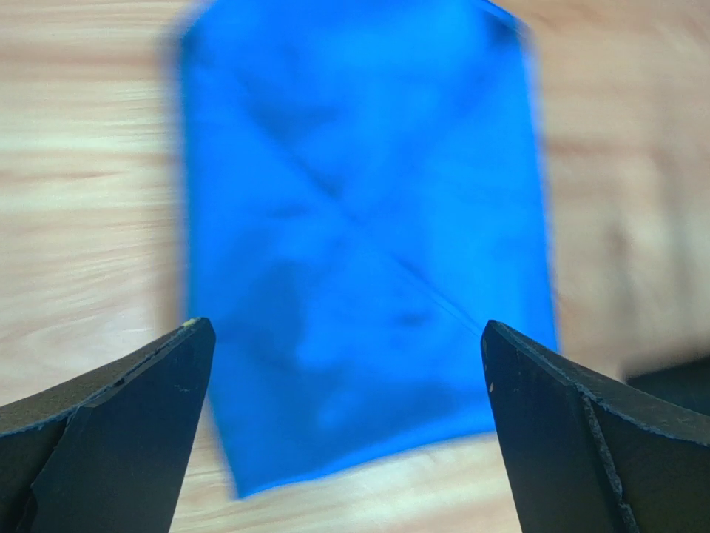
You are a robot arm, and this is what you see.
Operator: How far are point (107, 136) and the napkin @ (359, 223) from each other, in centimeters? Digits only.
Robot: 14.1
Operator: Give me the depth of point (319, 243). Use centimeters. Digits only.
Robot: 27.1
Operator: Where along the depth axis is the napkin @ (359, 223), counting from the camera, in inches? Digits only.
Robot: 11.0
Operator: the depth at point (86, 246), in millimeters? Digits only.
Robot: 237
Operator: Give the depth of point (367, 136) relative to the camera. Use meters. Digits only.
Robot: 0.285
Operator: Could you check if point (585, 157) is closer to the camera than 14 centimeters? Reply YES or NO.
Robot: NO
